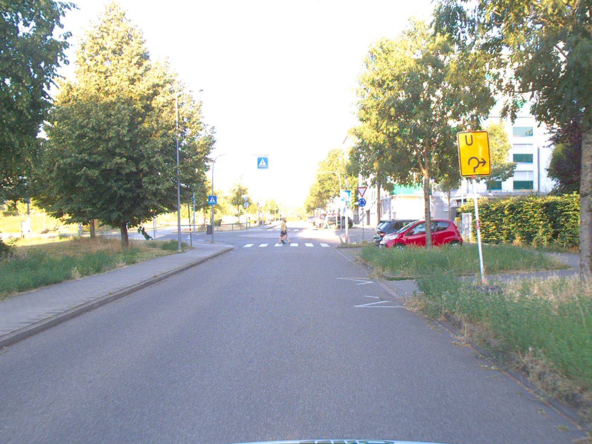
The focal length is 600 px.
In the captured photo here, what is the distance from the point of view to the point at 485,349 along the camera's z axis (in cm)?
684

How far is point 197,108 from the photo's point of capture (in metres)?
29.5

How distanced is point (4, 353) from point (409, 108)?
1588cm

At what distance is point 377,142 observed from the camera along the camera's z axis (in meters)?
22.1

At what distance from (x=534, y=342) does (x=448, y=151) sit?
16.4 metres

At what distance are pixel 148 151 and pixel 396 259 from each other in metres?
14.4

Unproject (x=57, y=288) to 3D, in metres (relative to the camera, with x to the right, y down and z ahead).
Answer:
(-5.15, 1.37, 13.12)

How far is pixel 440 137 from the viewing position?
2174 centimetres

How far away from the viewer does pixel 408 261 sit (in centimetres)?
1644

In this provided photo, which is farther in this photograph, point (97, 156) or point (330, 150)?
point (330, 150)

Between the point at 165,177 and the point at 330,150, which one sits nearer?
the point at 165,177

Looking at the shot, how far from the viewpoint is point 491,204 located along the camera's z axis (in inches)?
1176

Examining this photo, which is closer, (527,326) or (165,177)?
(527,326)

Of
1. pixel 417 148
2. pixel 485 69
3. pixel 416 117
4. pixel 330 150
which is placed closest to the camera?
pixel 485 69

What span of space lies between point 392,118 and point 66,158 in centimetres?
1587

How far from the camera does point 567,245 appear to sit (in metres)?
21.9

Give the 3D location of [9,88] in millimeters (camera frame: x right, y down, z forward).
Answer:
(-5080, -2256, 10773)

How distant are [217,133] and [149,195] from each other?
4399 millimetres

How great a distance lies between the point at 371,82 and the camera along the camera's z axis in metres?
20.5

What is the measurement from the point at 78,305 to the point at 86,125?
1840cm

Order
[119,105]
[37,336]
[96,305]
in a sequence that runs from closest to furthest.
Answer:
[37,336] → [96,305] → [119,105]

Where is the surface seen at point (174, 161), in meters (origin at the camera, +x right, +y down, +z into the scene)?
(-5.96, -2.83, 29.52)

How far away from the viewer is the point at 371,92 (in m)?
20.5
